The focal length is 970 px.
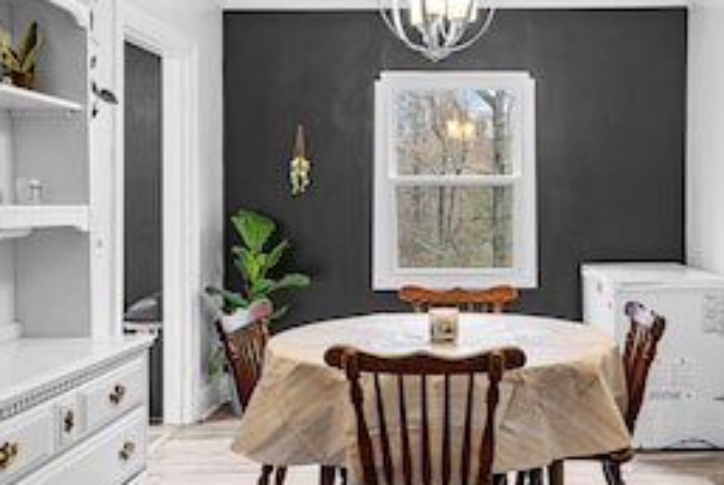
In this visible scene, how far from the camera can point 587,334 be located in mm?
3321

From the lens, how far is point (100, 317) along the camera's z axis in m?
3.84

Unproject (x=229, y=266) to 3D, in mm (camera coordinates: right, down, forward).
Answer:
(-801, 144, 6109)

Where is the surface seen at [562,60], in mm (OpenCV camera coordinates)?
(1260, -1139, 5937)

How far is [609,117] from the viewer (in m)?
5.91

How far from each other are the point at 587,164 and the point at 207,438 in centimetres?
277

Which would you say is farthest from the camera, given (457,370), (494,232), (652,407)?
(494,232)

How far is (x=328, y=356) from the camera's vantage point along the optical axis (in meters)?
2.51

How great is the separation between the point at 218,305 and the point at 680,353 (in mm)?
2634

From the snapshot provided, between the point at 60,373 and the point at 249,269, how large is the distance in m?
3.19

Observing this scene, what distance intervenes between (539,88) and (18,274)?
11.9ft

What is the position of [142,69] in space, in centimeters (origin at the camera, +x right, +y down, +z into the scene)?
(-129, -104, 589)

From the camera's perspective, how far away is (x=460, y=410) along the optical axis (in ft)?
8.64

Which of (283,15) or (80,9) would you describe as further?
(283,15)

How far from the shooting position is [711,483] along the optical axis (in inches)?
165

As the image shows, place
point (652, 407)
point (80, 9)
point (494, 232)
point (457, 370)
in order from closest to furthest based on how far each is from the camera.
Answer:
point (457, 370) < point (80, 9) < point (652, 407) < point (494, 232)

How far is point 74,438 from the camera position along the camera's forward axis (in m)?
2.73

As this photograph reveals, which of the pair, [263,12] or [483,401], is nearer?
[483,401]

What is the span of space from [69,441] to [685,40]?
15.0 feet

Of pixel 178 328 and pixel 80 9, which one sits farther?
pixel 178 328

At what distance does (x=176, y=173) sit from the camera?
18.0ft

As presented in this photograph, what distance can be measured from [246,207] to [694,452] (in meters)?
3.03

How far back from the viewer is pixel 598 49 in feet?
19.4
